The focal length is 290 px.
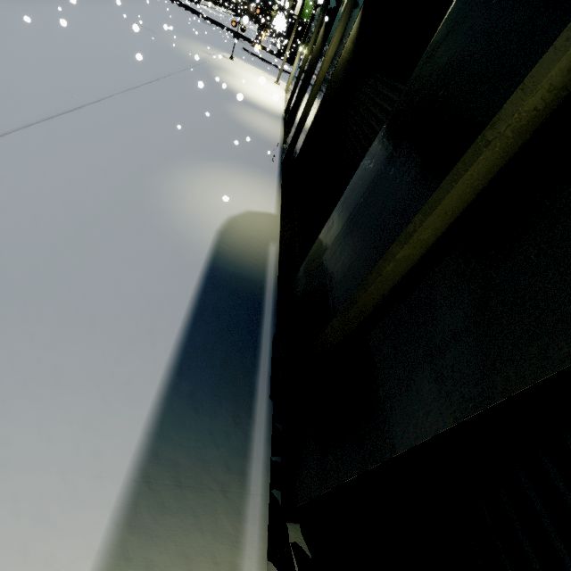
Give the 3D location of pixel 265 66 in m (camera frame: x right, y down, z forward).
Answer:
(-2.10, -22.87, 29.81)

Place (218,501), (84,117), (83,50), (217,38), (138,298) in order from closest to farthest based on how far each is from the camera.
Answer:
(218,501) → (138,298) → (84,117) → (83,50) → (217,38)

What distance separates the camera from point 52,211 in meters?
4.04

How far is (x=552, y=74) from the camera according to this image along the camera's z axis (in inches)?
50.3

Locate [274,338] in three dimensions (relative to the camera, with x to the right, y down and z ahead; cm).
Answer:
(-15, 73, 394)

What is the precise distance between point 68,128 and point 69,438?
6.15m

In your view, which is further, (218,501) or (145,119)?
(145,119)

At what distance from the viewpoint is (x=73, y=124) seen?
19.5 feet

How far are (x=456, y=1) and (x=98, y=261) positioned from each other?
185 inches

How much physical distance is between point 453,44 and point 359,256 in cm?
193

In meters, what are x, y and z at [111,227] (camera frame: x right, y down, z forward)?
(-2.61, -0.86, 4.27)

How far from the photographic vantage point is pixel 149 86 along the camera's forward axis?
9625mm

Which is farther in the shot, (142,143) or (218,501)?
(142,143)

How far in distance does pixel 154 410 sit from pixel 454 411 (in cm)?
258

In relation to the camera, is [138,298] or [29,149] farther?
[29,149]

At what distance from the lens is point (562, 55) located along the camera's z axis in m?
1.24

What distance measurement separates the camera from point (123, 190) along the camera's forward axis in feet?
16.5

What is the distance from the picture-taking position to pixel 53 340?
113 inches

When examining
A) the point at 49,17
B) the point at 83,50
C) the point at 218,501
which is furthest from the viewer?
the point at 49,17

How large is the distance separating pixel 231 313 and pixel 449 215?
9.85ft

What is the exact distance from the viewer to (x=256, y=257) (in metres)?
5.19

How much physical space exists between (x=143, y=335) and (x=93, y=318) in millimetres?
562

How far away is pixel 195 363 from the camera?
3303 mm
